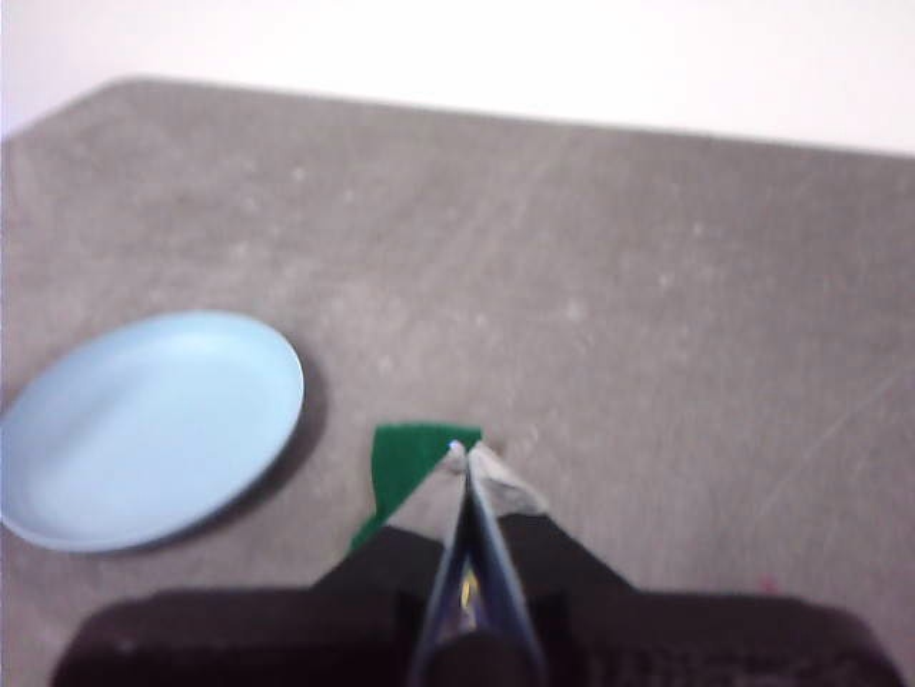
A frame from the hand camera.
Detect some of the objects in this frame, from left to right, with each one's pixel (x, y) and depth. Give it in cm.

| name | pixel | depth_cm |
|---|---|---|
| light blue plate | [149, 428] | 45.3 |
| green cloth | [403, 454] | 41.0 |

